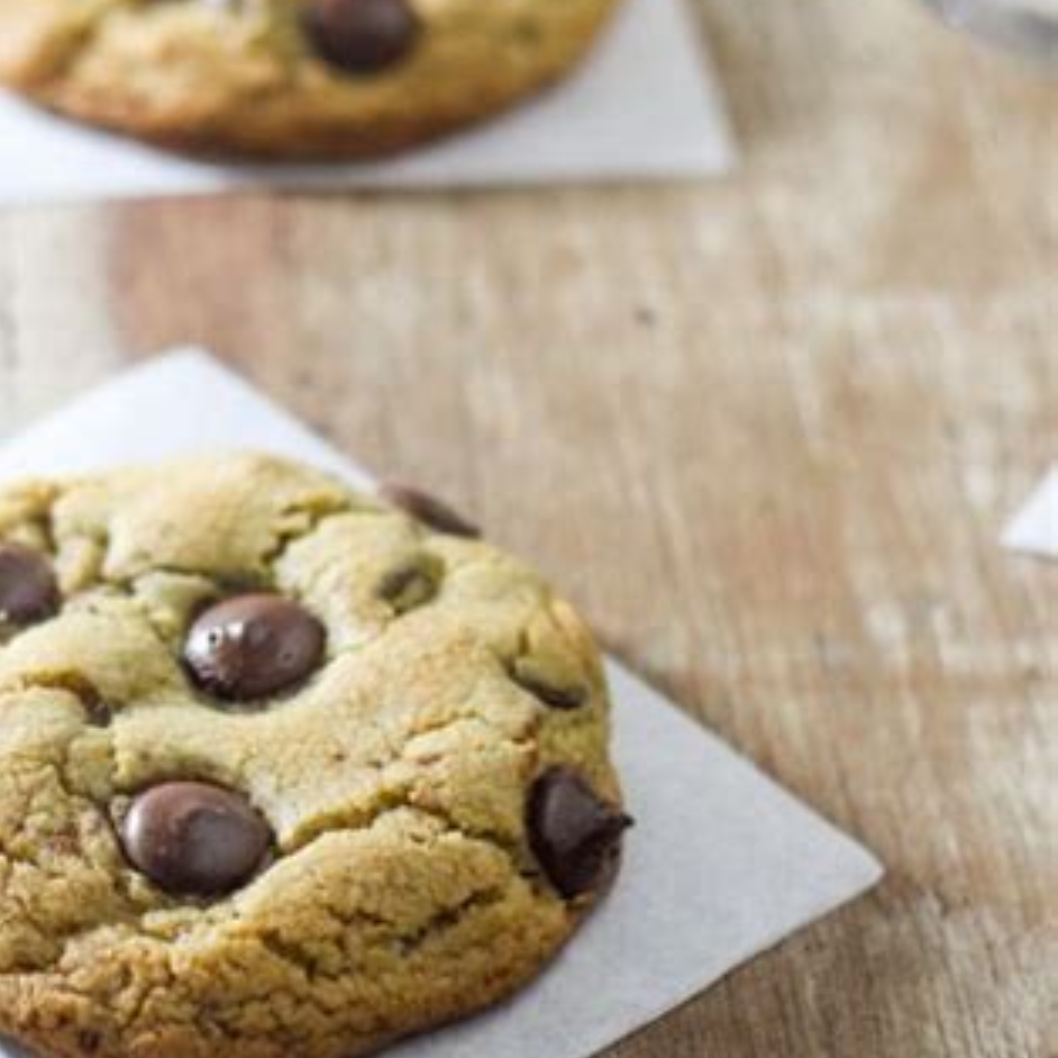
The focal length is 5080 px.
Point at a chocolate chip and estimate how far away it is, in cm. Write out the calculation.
Location: (193, 837)
Opposite edges: (122, 820), (267, 850)
Size in the image = √((267 − 122)² + (850 − 820)²) = 148 px
Real size ≈ 1.5 cm
Distance = focal length × real size ÷ size in the image = 5080 × 1.5 ÷ 148 = 51.5 cm
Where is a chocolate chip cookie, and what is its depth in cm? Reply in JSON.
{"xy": [230, 766], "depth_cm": 52.0}
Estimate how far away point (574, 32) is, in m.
0.643
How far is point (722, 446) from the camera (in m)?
0.594
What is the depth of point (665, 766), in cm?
54.9
